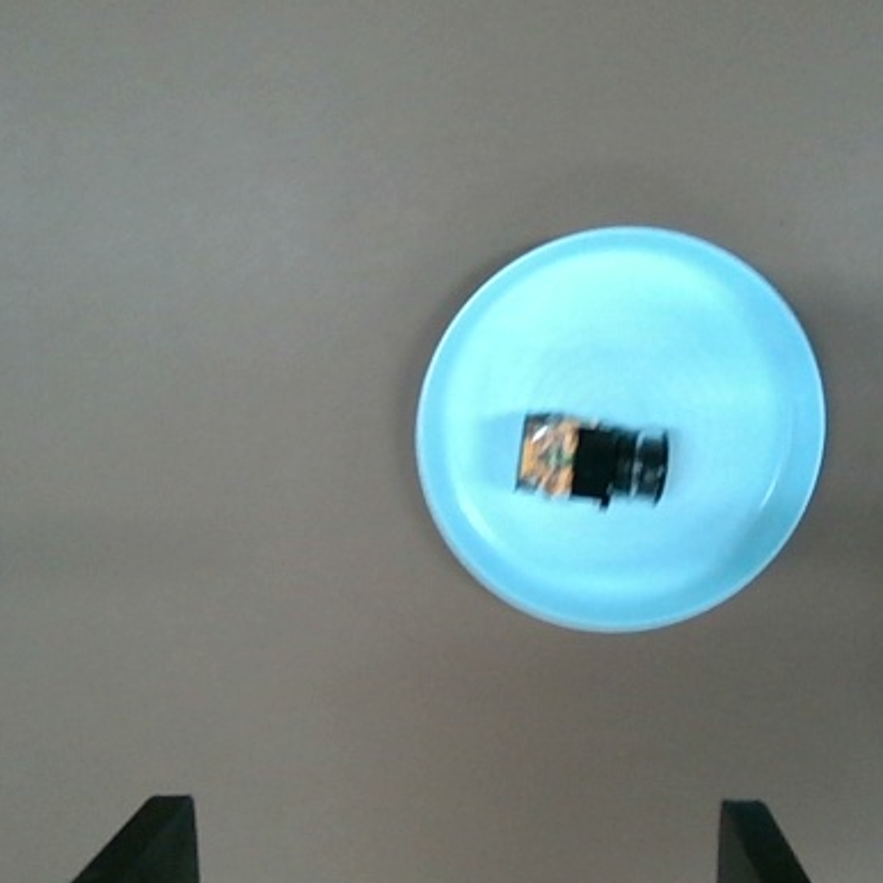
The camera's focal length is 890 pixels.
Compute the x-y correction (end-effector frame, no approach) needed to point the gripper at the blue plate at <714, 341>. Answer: Right 102 mm / up 119 mm.
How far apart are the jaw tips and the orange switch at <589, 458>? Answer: 248 mm.
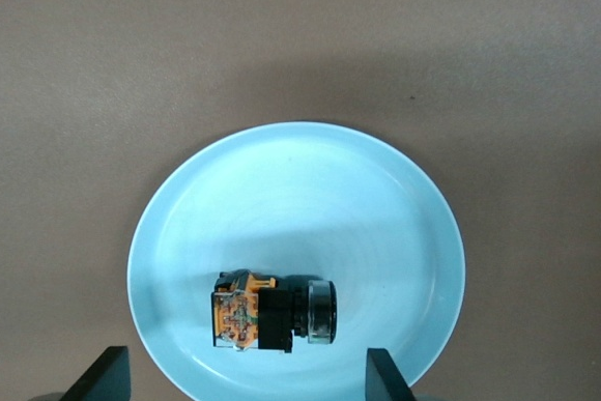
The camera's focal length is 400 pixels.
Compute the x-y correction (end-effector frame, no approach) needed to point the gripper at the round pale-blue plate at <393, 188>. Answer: Right 75 mm / up 73 mm.
